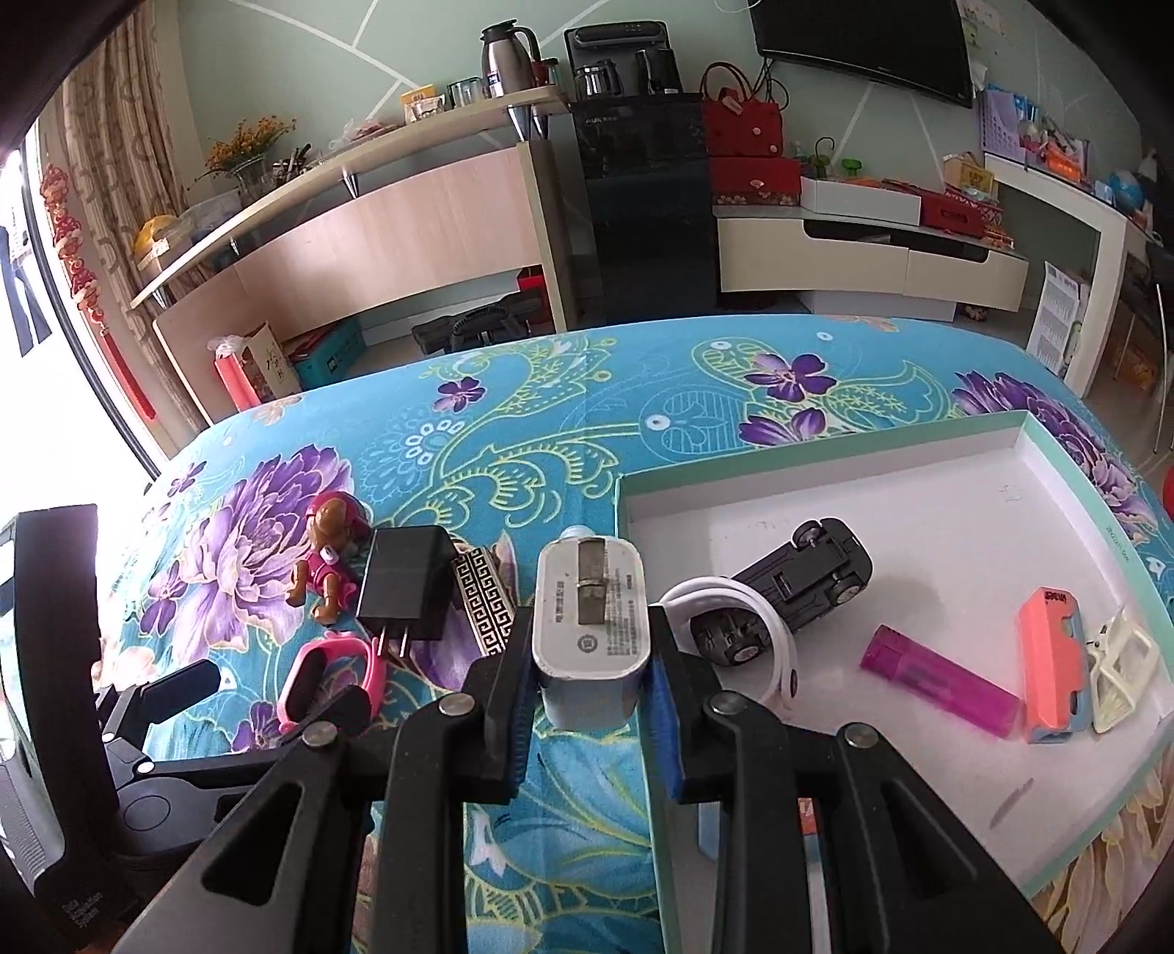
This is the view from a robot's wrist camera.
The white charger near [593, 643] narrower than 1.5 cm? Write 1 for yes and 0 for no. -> 0
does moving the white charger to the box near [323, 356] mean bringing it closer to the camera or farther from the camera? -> Farther.
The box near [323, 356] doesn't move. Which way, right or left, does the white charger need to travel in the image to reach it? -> Left.
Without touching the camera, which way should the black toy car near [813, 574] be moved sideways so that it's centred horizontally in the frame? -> Left.
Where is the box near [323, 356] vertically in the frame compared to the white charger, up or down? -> Up.
